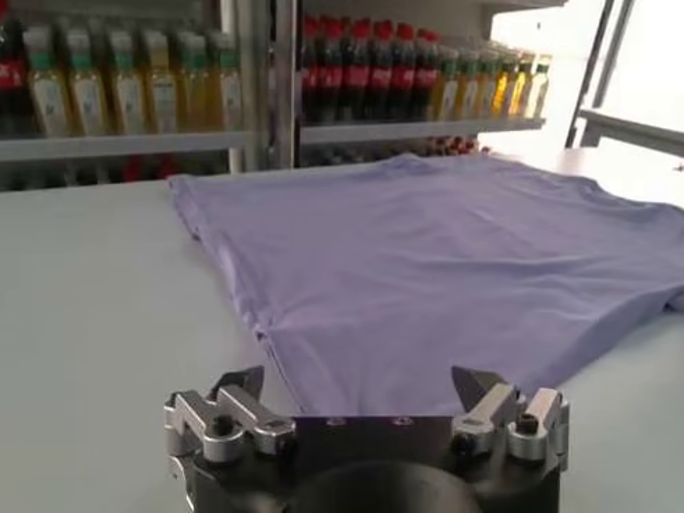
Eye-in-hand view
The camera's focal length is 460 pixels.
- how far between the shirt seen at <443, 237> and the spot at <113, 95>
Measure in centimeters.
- Approx. 81.2 centimeters
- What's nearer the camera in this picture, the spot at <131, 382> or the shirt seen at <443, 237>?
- The spot at <131, 382>
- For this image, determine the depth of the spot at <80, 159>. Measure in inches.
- Approx. 43.8 inches
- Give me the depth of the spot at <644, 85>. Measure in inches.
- Approx. 106.4 inches
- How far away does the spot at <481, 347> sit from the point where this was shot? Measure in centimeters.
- Approx. 30.8 centimeters
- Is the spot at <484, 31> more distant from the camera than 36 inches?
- Yes
